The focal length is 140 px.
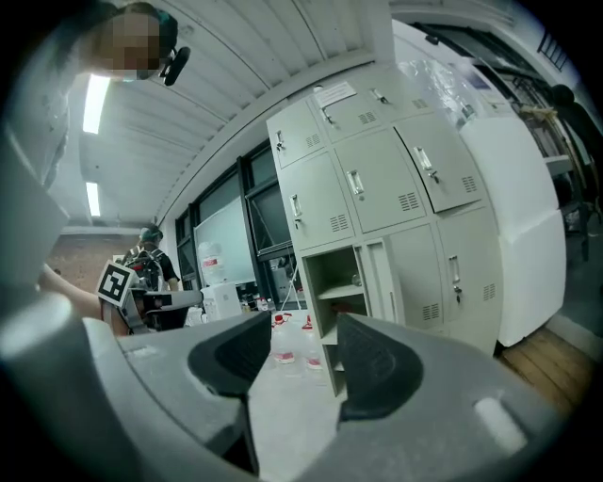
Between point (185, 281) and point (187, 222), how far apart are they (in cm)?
143.3

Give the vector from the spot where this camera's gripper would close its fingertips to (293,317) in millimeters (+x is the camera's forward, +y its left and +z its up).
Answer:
(1038, 73, -614)

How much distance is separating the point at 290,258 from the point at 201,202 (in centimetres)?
246.1

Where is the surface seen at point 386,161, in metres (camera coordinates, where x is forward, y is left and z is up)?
(0.503, -0.354, 0.336)

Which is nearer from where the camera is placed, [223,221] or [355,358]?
[355,358]

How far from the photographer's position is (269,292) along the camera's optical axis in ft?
5.627

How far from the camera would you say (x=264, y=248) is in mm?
1747

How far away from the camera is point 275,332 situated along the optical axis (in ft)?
3.239

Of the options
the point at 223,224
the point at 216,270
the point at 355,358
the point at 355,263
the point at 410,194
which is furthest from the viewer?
the point at 223,224

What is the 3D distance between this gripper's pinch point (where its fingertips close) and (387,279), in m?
0.336

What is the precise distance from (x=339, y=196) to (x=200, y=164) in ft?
8.156

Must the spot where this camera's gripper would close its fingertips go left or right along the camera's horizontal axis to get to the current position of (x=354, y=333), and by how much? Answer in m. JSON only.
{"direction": "right", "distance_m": 0.038}

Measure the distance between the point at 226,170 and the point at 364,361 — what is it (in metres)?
2.736

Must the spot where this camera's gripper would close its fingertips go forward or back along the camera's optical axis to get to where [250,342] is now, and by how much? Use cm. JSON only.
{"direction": "back", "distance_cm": 3.6}

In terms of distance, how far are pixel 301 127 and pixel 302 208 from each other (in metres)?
0.485

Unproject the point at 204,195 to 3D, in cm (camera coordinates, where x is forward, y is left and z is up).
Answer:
(246.5, 196.9, 92.2)

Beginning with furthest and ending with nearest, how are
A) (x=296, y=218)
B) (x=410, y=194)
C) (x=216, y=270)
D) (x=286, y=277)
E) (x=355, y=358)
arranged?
(x=286, y=277)
(x=216, y=270)
(x=296, y=218)
(x=410, y=194)
(x=355, y=358)

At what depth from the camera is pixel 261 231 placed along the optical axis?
1.794 metres

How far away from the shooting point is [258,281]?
1653 mm

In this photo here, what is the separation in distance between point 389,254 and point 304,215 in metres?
0.433

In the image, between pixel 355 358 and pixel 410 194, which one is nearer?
pixel 355 358

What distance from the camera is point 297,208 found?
68.3 cm

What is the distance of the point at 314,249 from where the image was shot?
64.4 centimetres

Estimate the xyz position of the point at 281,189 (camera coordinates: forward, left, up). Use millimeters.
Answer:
(723, 114, 272)

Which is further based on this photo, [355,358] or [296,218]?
[296,218]

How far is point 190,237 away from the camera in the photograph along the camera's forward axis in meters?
2.499

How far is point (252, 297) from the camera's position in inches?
68.11
